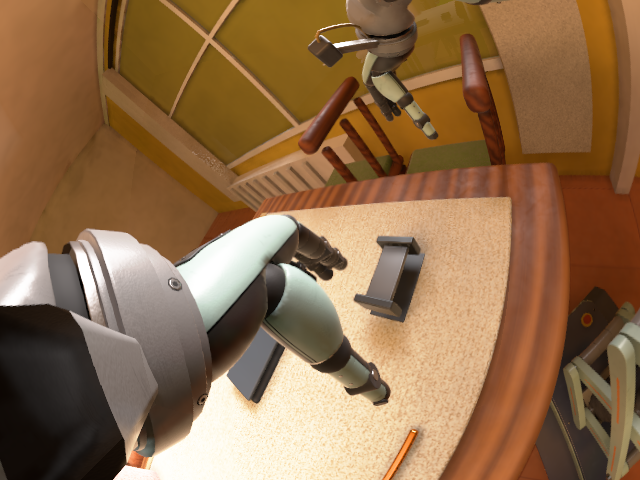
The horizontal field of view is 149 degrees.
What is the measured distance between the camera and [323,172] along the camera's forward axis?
1610 millimetres

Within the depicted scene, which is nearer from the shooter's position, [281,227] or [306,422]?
[281,227]

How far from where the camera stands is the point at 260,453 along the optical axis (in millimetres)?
349

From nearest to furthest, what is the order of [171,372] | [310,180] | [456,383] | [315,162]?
[171,372] → [456,383] → [315,162] → [310,180]

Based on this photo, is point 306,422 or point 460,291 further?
point 306,422

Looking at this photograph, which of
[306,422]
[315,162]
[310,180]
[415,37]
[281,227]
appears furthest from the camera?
[310,180]

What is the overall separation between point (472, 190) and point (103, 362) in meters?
0.522

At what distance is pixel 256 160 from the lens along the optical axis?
7.073 ft

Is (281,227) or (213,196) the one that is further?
(213,196)

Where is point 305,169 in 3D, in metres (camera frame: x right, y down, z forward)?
(-0.099, -0.481, 1.612)

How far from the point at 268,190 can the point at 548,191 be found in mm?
2126

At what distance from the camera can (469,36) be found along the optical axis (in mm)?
410

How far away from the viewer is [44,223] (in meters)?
2.042

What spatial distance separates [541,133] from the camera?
642 millimetres

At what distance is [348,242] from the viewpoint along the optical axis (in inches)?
21.32

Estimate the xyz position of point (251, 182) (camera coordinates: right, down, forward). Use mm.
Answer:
(-648, -544, 2197)

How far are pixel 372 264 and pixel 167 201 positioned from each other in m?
4.254

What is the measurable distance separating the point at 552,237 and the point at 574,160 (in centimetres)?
113.2

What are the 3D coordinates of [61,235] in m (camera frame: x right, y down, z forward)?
(-4.113, -0.072, 2.291)

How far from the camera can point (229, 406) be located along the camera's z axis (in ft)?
1.557

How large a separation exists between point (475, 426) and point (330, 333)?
307 millimetres

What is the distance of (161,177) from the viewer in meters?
3.513
